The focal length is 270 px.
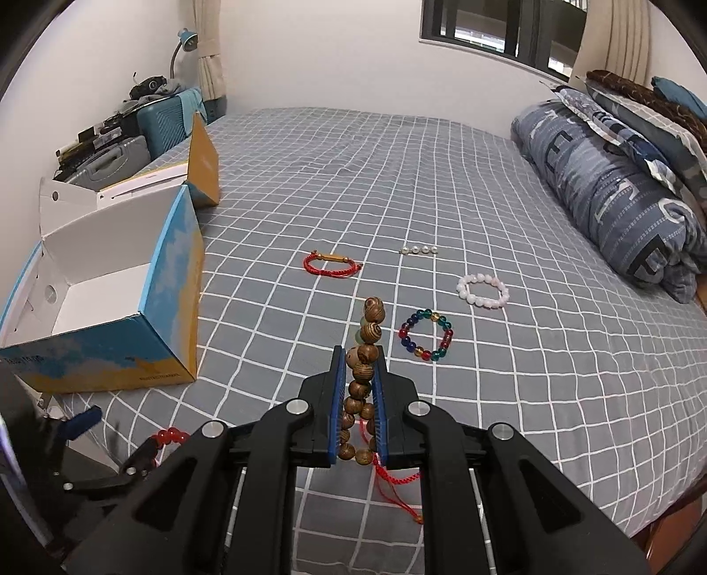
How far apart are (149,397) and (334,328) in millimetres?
230

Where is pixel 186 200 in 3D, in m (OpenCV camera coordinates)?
(-0.231, -0.116, 0.294)

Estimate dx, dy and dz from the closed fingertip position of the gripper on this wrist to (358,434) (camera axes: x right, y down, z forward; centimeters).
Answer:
(-0.3, 9.1, 8.3)

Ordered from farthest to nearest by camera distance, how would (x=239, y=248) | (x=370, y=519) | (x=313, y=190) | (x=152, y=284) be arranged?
(x=313, y=190), (x=239, y=248), (x=152, y=284), (x=370, y=519)

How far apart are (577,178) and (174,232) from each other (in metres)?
0.876

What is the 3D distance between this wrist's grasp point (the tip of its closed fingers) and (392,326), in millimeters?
178

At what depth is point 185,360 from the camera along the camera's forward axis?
0.733ft

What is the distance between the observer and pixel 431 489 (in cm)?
4.6

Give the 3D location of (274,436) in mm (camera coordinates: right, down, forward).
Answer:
(-23, 40, 62)

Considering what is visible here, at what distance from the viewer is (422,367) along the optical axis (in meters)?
0.269

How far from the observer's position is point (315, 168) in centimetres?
66.0

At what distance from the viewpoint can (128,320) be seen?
0.153 metres

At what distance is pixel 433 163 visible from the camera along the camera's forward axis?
754 mm

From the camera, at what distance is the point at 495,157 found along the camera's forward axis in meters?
0.822

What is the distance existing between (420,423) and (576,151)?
86.5 cm

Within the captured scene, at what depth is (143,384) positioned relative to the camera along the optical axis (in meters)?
0.212

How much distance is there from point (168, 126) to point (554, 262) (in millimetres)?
1433

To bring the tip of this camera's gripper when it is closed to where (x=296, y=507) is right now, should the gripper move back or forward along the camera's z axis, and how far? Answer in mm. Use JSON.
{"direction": "forward", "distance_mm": 30}

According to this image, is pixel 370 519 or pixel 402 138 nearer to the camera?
pixel 370 519

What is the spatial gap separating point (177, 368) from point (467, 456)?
260 mm

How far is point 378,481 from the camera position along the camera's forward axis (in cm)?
18.0

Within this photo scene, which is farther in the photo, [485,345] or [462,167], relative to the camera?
[462,167]

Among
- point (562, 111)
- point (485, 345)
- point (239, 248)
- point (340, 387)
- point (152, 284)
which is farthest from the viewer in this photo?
point (562, 111)

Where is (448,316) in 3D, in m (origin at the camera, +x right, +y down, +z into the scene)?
(0.107, 0.035, 0.319)

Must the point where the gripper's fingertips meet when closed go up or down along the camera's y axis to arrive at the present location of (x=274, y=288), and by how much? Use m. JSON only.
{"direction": "up", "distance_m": 0.036}

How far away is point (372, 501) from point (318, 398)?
0.529ft
